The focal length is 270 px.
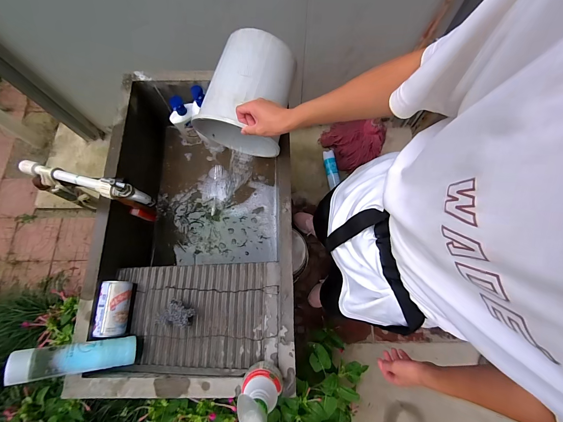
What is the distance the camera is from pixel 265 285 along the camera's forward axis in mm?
641

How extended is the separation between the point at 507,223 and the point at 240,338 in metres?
0.567

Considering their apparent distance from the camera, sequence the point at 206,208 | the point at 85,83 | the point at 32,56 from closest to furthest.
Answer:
the point at 206,208 < the point at 32,56 < the point at 85,83

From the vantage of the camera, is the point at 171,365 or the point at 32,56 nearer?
the point at 171,365

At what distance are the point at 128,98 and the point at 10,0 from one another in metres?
0.683

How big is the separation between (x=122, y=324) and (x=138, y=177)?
49.1 centimetres

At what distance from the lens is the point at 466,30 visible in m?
0.243

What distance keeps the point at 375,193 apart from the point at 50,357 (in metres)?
0.708

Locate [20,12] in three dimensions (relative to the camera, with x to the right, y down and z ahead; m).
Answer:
(-0.985, -0.748, 1.021)

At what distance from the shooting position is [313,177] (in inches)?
60.37

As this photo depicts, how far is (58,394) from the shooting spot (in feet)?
2.349

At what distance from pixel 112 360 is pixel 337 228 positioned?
554 millimetres

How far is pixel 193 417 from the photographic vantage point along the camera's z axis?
57.8 cm

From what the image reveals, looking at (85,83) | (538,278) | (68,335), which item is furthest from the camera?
(85,83)

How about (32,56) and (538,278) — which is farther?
(32,56)

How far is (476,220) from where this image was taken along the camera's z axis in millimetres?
224

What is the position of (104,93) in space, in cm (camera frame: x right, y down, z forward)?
(-96.8, -64.2, 148.1)

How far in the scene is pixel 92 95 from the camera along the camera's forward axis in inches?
57.58

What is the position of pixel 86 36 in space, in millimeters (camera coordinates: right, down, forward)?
(-864, -773, 1199)

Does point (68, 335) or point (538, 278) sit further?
point (68, 335)

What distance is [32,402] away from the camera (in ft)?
2.234

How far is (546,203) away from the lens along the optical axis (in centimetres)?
17.4

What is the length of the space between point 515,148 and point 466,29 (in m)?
0.128
